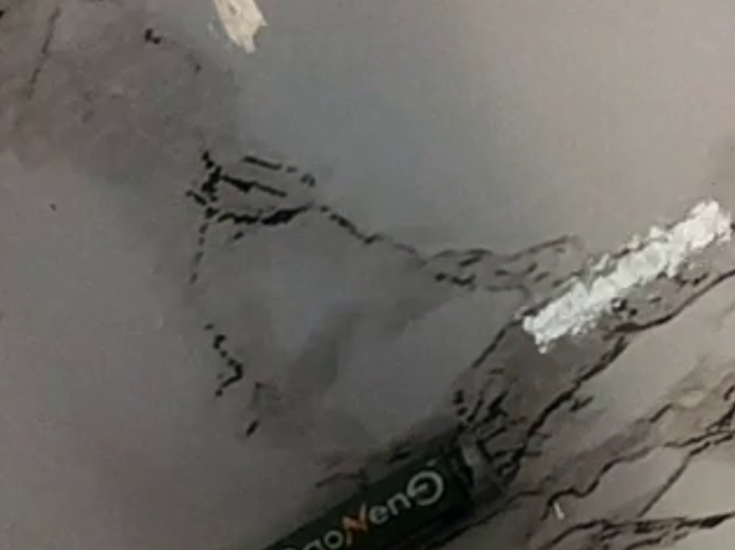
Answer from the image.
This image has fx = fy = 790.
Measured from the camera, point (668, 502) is 10.3 cm away.
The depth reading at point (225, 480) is 9.7 cm.
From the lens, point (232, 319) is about 9.3 cm away.
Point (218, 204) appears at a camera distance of 9.1 cm.
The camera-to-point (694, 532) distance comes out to 10.4 cm.
